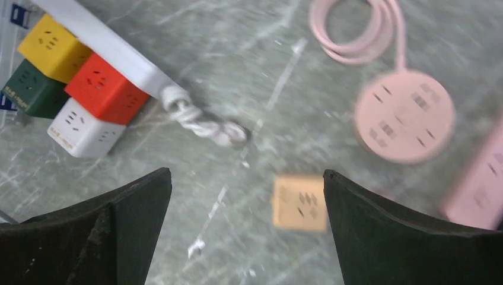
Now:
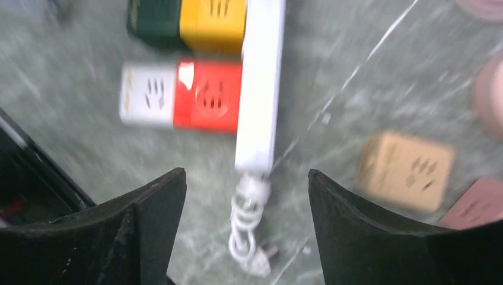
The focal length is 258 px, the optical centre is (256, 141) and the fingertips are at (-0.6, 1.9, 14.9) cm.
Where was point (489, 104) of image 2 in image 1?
[359, 134]
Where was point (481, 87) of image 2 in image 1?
[353, 121]
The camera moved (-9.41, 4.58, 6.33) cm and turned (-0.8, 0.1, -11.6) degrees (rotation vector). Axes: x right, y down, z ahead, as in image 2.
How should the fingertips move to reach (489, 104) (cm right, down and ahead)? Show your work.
Same point in image 1: (359, 134)
Lens distortion: small
Corrected for the turn = (359, 134) rotated by (0.8, -0.1, 11.6) degrees = (358, 151)
Disparity in x = 358 - 489 = -131 px
Pixels from centre = 358 - 256 = 102 px
Depth = (focal length · move right - pixels from centre · move ahead) / disparity = (258 · (-9.41) - 102 · 6.33) / (-131) = (-2427.78 - 645.66) / (-131) = -3073.44 / (-131) = 23.5 cm
Right of the camera ≈ 21.5 cm
Down from the camera ≈ -3.4 cm
Offset = (right, down, depth) - fingertips = (21.5, -3.4, 23.5) - (-0.6, 1.9, 14.9) = (22.1, -5.3, 8.6) cm
Between the fingers? no
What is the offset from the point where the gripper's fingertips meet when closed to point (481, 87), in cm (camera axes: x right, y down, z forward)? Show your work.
Same point in image 1: (353, 121)
Lens distortion: small
Corrected for the turn = (353, 121) rotated by (0.8, -0.1, 11.6) degrees = (355, 137)
Disparity in x = 355 - 481 = -126 px
Pixels from centre = 355 - 256 = 99 px
Depth = (focal length · move right - pixels from centre · move ahead) / disparity = (258 · (-9.41) - 99 · 6.33) / (-126) = (-2427.78 - 626.67) / (-126) = -3054.45 / (-126) = 24.2 cm
Right of the camera ≈ 21.4 cm
Down from the camera ≈ -5.1 cm
Offset = (right, down, depth) - fingertips = (21.4, -5.1, 24.2) - (-0.6, 1.9, 14.9) = (22.0, -7.0, 9.3) cm
Between the fingers? no
